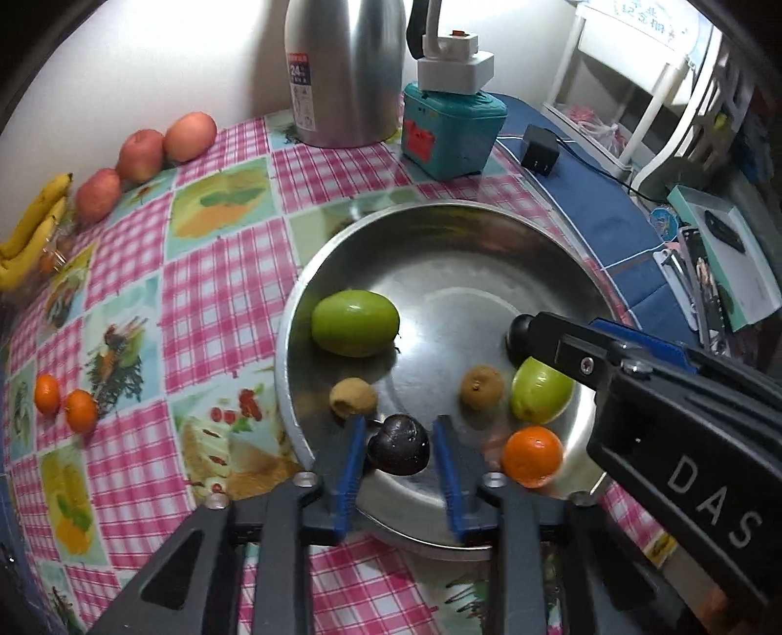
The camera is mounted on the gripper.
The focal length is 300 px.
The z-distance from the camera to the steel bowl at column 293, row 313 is 16.4 cm.
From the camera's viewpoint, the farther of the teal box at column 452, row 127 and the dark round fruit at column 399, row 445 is the teal box.
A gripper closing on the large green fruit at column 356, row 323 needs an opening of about 5.1 cm.
